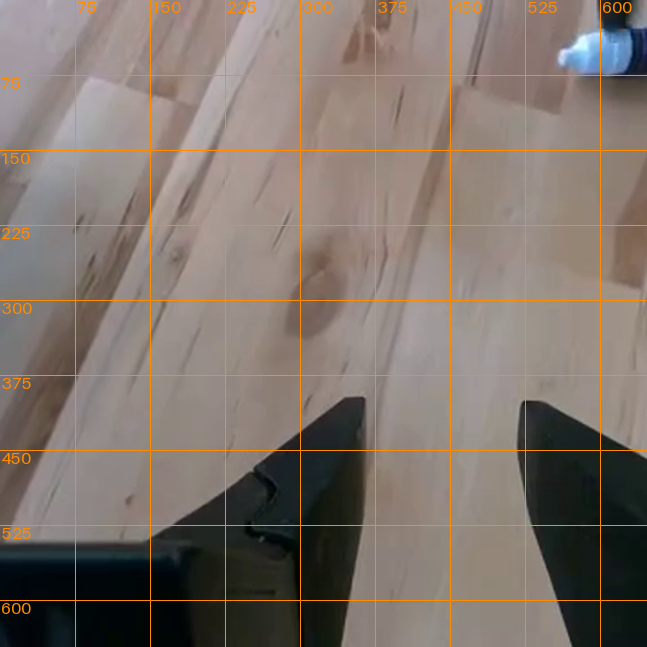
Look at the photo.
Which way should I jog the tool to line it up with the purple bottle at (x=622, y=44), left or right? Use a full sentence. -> With respect to the fingers, the purple bottle at (x=622, y=44) is located on the right.
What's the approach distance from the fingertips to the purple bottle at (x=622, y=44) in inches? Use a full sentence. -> The approach-axis offset between the TCP and the purple bottle at (x=622, y=44) is 5.8 in.
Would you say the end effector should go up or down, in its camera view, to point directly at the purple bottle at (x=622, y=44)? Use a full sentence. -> For pointing at the purple bottle at (x=622, y=44), the required shift in the wrist image is up.
